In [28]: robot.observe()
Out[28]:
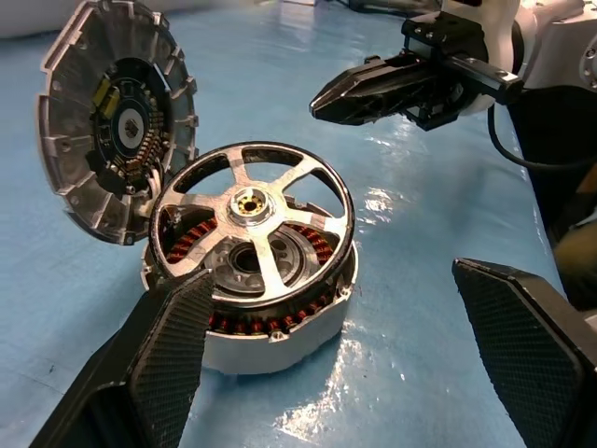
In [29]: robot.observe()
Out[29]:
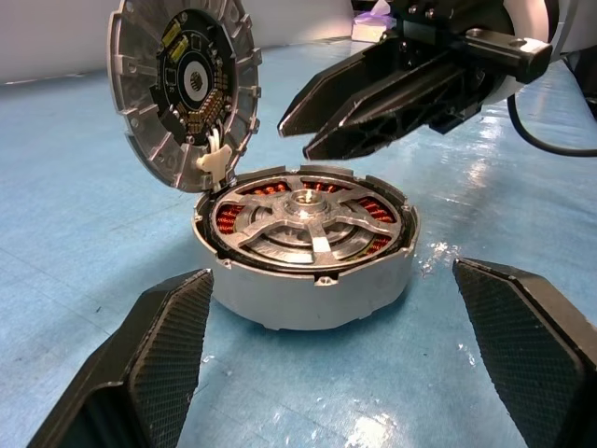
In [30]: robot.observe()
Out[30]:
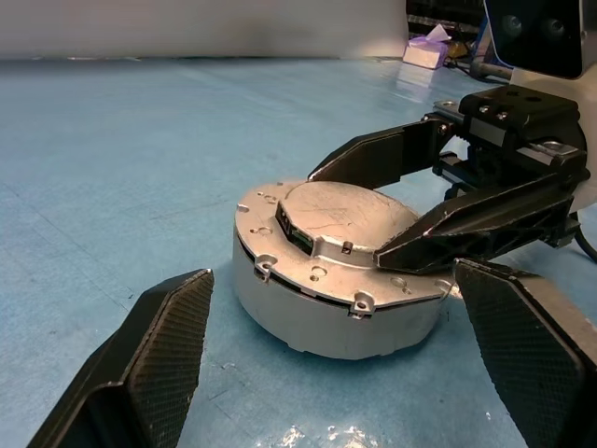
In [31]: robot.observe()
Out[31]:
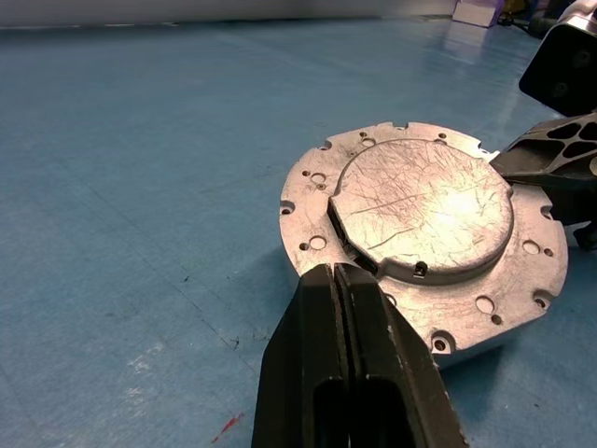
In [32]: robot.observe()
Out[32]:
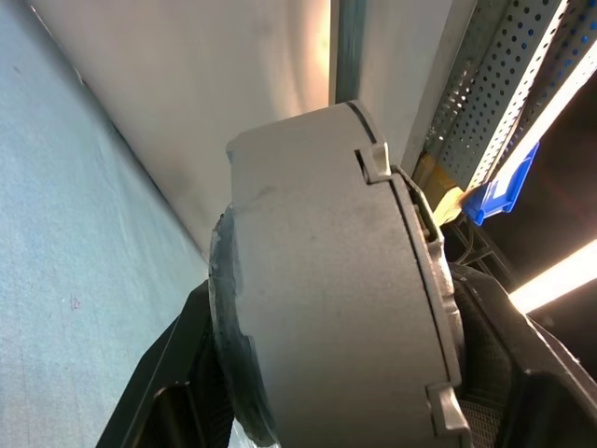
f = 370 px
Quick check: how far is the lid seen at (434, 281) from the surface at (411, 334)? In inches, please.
0.4

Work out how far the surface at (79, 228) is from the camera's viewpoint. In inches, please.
13.3

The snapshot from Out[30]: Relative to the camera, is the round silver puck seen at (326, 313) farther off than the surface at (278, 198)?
no

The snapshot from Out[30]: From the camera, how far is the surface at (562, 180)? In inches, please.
5.3

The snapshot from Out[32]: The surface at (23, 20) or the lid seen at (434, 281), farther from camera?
surface at (23, 20)

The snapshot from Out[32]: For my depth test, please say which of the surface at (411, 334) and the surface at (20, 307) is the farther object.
surface at (20, 307)

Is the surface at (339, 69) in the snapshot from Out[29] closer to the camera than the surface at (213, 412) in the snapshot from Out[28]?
no

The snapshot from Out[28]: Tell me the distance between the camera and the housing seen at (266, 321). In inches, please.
5.1

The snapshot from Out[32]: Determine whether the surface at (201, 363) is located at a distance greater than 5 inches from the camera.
no

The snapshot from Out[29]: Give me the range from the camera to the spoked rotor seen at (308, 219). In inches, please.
5.7

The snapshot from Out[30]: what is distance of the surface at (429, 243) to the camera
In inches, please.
4.7

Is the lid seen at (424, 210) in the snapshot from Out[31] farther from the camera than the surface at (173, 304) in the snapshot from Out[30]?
yes

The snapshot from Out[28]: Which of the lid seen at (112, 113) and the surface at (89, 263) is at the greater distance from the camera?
surface at (89, 263)

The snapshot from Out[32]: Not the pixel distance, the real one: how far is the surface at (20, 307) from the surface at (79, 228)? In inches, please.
5.8

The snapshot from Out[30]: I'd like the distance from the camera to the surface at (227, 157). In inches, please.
11.5

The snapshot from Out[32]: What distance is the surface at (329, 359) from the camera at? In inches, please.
2.5

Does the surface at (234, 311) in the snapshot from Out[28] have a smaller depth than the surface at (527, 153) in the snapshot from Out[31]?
yes

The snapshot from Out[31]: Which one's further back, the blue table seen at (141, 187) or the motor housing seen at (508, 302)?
blue table

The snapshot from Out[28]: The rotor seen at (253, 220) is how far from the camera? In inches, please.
5.8

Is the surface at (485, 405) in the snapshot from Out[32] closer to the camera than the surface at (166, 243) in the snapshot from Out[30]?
yes

